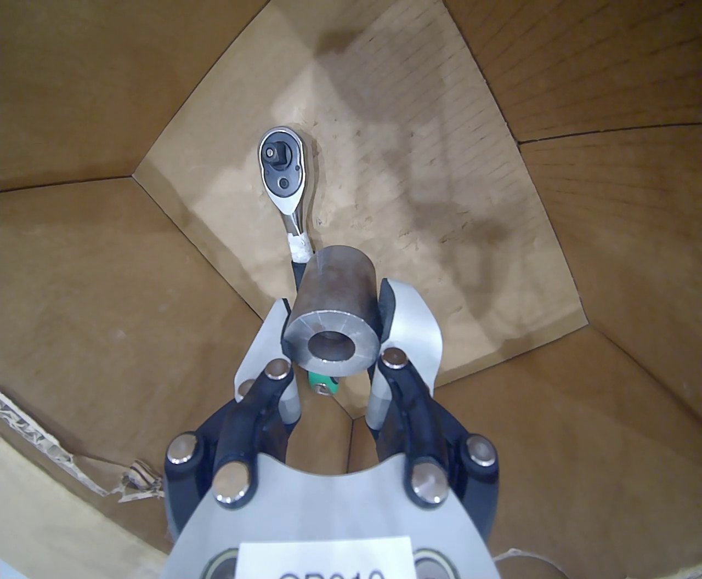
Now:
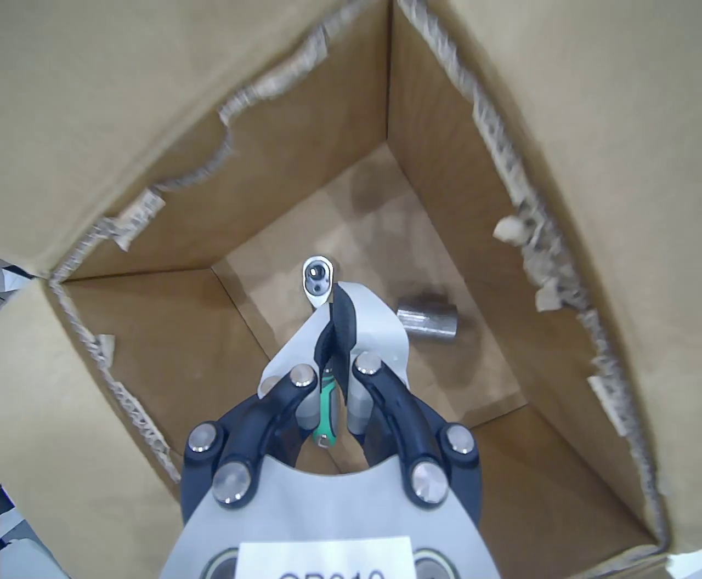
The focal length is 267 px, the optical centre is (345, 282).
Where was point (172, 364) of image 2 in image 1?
[65, 325]
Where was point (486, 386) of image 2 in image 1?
[535, 306]
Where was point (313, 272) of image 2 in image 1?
[273, 154]
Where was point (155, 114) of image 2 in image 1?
out of view
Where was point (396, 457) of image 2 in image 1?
on the gripper
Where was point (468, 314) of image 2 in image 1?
[522, 207]
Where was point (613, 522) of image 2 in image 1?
out of view
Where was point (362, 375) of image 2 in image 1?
on the gripper
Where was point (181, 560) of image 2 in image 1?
on the gripper
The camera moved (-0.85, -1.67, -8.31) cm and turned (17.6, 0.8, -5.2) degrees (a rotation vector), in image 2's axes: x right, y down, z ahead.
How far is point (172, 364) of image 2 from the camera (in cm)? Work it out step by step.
Same point in image 1: (65, 325)
Lens distortion: too large to triangulate
Estimated depth ≈ 18.5 cm
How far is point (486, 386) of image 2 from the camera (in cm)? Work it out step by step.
Same point in image 1: (535, 306)
Lens distortion: small
With the camera's turn undone = (535, 306) rotated by (-17.6, -0.8, 5.2) degrees = (539, 412)
Shift in x = 539 - 486 = 53 px
Pixels from centre = 539 - 345 = 194 px
Depth = (focal length · move right - pixels from centre · move ahead) / shift = (267 · (-0.85) - 194 · (-8.31)) / 53 = (-226.95 - (-1612.14)) / 53 = 1385.19 / 53 = 26.1 cm
